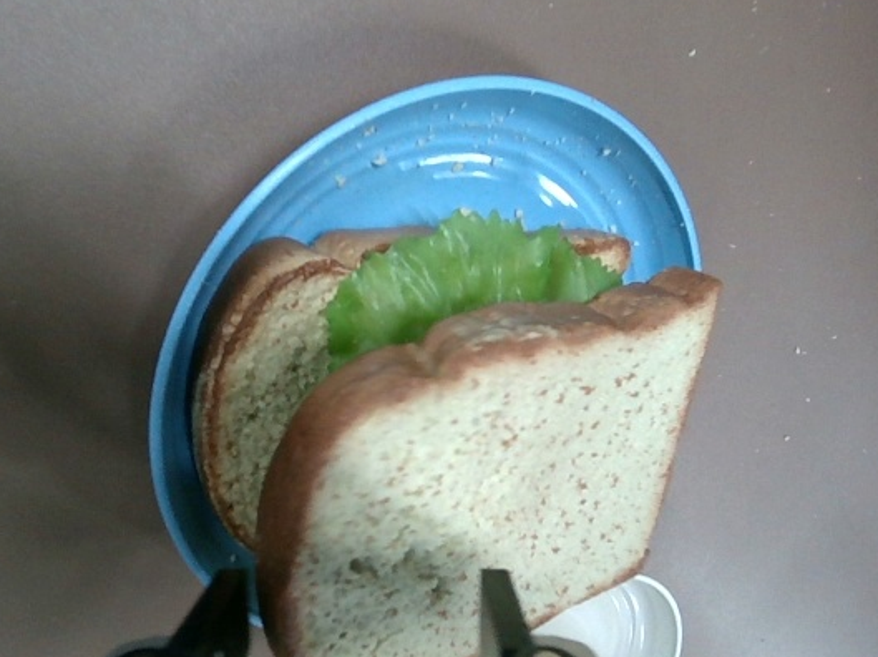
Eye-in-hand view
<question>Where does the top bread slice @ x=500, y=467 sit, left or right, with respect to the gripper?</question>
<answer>right</answer>
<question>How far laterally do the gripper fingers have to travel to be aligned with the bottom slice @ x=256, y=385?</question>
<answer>3.1 centimeters to the left</answer>
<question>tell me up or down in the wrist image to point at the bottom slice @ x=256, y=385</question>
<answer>up</answer>
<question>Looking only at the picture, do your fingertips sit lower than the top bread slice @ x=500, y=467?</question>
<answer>yes</answer>
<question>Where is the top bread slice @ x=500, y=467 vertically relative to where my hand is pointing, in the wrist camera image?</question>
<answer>3.6 centimeters up</answer>
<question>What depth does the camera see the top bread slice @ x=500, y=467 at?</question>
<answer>15.8 centimeters</answer>
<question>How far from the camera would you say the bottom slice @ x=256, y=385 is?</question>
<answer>18.0 centimeters</answer>
